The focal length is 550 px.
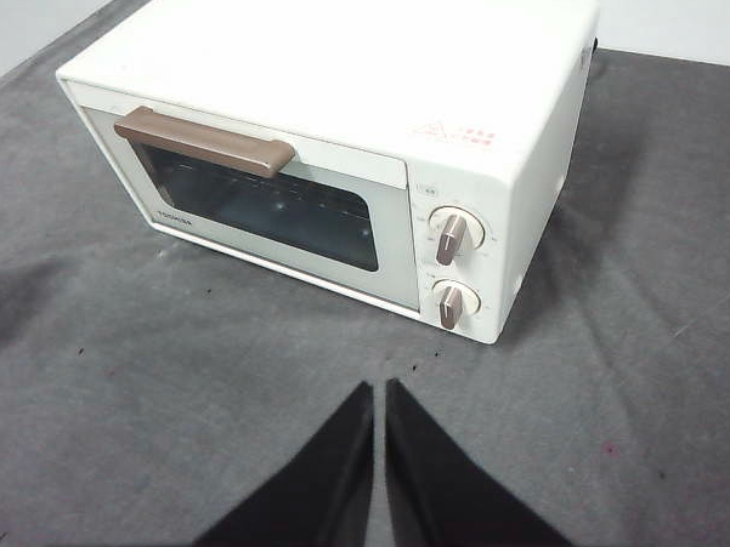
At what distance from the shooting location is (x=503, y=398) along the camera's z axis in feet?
1.407

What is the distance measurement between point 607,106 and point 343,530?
662 mm

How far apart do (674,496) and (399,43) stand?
364 mm

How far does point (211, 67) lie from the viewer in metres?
0.389

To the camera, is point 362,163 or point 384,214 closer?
point 362,163

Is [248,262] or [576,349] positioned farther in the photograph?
[248,262]

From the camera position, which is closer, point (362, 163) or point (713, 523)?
point (362, 163)

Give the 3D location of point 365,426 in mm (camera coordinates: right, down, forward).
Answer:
(0, 27, 98)

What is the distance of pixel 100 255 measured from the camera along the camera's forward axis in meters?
0.580

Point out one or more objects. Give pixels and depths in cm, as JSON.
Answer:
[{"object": "oven", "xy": [329, 135], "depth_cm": 33.3}]

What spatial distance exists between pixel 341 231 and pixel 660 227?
31.1 centimetres

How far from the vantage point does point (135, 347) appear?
502mm

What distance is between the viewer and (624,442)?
0.397 meters

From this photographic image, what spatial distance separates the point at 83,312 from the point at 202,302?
0.116 meters

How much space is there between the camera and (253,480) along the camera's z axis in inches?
16.30

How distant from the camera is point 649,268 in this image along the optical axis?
48.6cm

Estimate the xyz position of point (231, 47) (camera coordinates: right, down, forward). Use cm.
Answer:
(-9.7, -16.5, 40.1)

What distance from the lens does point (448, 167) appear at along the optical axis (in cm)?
30.6
